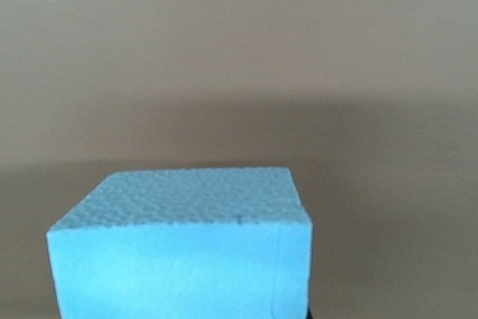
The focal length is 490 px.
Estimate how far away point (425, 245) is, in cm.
24.7
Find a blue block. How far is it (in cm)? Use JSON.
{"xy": [181, 266], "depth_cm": 11.2}
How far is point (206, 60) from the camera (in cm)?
21.9
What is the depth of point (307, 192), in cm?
23.5
